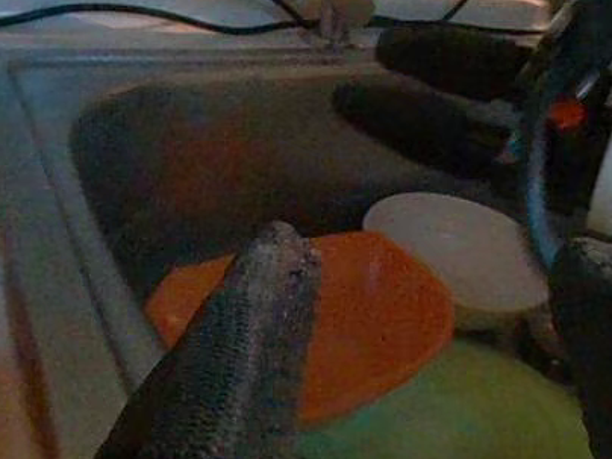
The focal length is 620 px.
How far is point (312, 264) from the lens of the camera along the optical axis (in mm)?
101

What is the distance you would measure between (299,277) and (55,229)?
181 mm

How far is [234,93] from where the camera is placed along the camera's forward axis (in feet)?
1.479

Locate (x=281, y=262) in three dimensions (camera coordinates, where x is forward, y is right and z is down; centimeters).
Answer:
(9.0, -0.4, 0.5)

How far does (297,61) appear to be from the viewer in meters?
0.481

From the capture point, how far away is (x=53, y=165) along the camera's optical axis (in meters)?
0.294

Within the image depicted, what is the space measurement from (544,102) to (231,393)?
0.368ft

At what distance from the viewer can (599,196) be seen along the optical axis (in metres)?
0.186

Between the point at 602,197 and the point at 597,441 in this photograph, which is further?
the point at 602,197

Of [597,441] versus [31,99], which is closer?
[597,441]

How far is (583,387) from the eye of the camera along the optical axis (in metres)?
0.087

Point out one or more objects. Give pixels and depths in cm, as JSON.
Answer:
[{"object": "white plate", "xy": [449, 247], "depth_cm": 53.1}]

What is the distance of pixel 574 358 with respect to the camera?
0.297 ft

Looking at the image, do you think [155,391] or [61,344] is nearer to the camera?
[155,391]

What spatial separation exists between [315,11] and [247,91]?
0.132 metres

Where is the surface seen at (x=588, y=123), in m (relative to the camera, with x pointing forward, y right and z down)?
(0.181, 0.088, -0.033)

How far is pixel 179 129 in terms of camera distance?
16.97 inches

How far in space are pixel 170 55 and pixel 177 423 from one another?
41.6cm
